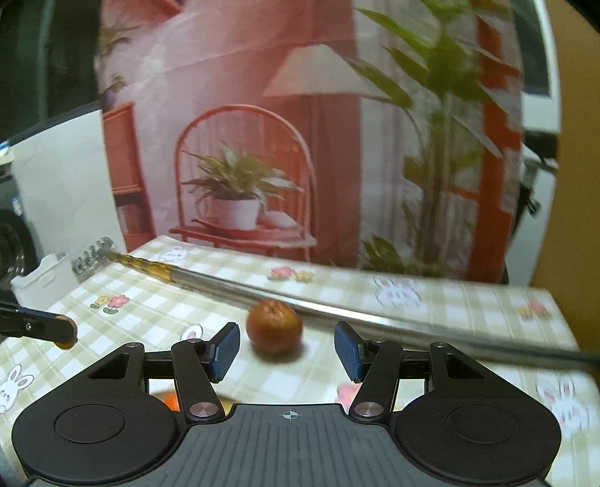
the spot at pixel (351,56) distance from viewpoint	46.6 cm.
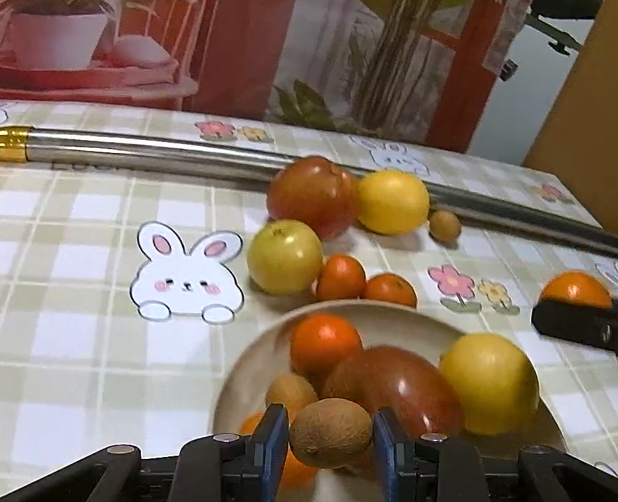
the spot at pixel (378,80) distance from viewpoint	73.3 cm.
